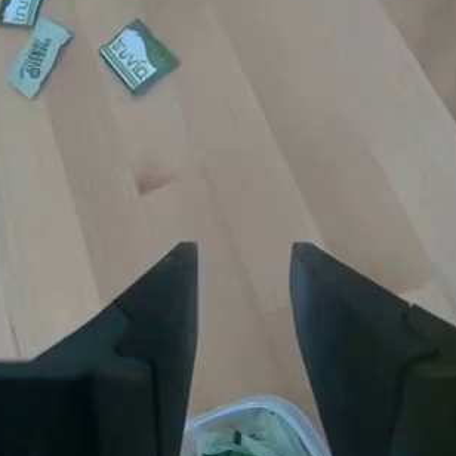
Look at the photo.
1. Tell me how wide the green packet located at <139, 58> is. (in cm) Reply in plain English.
The green packet located at <139, 58>: about 3.7 centimetres.
